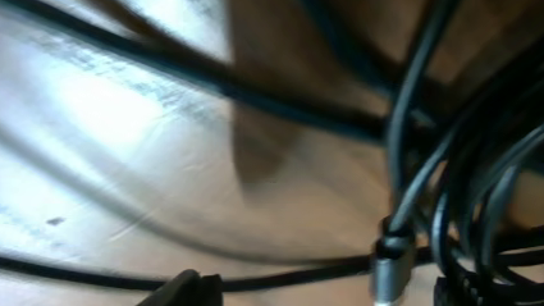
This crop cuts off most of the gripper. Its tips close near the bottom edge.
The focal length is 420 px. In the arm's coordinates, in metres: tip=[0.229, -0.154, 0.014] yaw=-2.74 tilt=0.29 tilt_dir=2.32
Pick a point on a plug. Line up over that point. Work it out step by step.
Plug: pixel (393, 251)
Spot straight below the gripper: (316, 205)
Offset right in the picture ≈ 0.017 m
Offset up in the picture ≈ 0.002 m
Picture right, in the arm's axes = (cos(yaw), sin(yaw)) = (cos(-2.74), sin(-2.74)) = (-0.920, -0.391)
Picture up, in the arm's axes = (-sin(yaw), cos(yaw)) = (0.391, -0.920)
Move = offset right × picture right + offset up × picture up = 0.017 × (-0.920, -0.391) + 0.002 × (0.391, -0.920) = (-0.015, -0.008) m
Goal = tip + move = (0.229, -0.154) + (-0.015, -0.008) = (0.214, -0.162) m
Distance to move = √((-0.015)² + (-0.008)²) = 0.017 m
Lined up before moving (within 0.02 m)? 0.017 < 0.02, so yes
